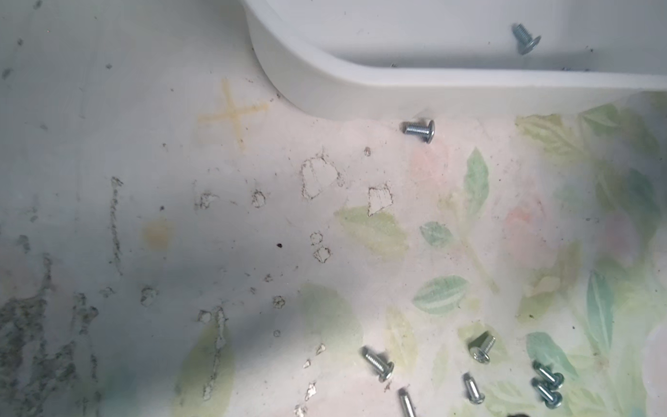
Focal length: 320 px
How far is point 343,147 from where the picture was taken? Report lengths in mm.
177

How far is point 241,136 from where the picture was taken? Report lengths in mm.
166

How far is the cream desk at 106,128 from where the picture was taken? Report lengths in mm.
155

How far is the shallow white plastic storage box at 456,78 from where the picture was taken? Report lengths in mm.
118

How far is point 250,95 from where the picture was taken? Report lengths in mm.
169

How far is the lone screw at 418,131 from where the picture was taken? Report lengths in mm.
181

